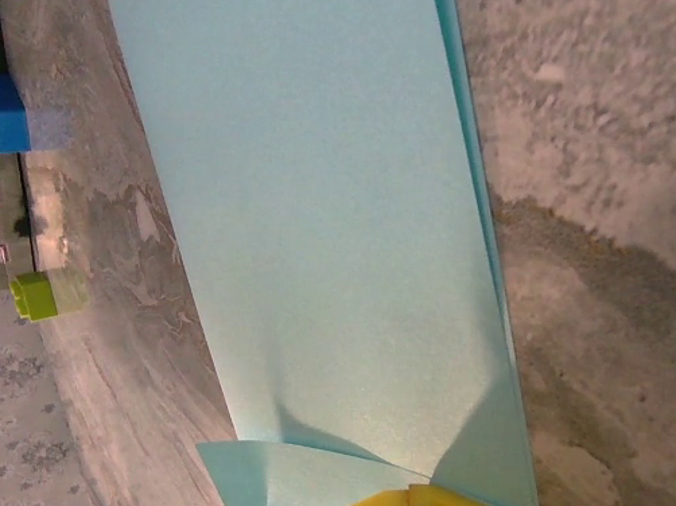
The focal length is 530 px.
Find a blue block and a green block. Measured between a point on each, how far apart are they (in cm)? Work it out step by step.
Blue block: pixel (0, 123), depth ≈ 30.0 cm
Green block: pixel (32, 291), depth ≈ 41.5 cm
Difference across the image ≈ 11.1 cm
Depth difference = 41.5 - 30.0 = 11.5 cm
Total distance = sqrt(difference across the image^2 + depth difference^2) = sqrt(11.1^2 + 11.5^2) = 16.0 cm
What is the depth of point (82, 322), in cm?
34.2
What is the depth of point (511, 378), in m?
0.070
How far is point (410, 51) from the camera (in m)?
0.069
